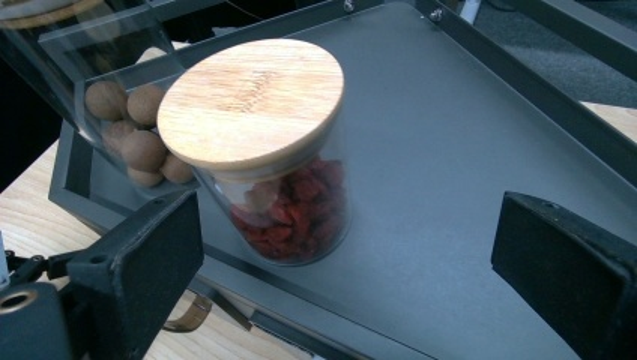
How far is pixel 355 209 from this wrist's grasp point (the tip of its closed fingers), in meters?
0.069

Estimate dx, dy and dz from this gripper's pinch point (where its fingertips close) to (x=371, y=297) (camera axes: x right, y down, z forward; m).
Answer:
(0.016, 0.046, 0.039)

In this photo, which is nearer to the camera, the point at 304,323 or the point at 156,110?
the point at 304,323

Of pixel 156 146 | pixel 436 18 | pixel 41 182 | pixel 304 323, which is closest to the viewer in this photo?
pixel 304 323

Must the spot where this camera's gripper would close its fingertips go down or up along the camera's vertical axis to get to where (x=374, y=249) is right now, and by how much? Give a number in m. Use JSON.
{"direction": "down", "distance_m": 0.027}

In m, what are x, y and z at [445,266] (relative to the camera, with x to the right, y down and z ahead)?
(0.061, 0.041, 0.156)

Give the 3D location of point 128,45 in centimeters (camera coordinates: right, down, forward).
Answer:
(-7.9, -5.7, 13.6)

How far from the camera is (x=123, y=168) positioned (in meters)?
0.184

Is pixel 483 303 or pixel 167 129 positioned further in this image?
pixel 483 303

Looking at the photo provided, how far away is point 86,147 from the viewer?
0.755 feet

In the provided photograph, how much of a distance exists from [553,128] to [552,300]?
16.2 cm

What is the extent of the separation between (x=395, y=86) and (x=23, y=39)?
0.662 ft

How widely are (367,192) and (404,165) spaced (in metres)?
0.029

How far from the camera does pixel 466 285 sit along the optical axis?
14.9cm

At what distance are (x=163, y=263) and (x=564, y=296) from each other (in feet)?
0.291

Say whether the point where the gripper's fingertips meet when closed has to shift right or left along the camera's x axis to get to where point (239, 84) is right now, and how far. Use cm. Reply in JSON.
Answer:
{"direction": "left", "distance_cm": 3.7}

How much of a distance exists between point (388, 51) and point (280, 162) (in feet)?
0.643

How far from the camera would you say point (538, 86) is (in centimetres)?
20.0

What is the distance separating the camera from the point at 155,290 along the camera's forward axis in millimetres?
72

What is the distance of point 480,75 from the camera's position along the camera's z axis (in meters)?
0.230

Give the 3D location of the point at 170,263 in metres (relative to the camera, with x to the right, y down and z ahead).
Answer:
(-0.035, 0.020, 0.078)

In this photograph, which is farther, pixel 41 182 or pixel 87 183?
pixel 41 182

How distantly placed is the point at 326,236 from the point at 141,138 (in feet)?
0.358

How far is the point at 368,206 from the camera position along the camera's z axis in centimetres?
18.0

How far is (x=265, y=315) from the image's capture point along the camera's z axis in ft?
0.514

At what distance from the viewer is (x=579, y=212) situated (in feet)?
0.534

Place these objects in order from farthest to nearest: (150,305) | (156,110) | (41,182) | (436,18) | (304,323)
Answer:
1. (41,182)
2. (436,18)
3. (156,110)
4. (304,323)
5. (150,305)
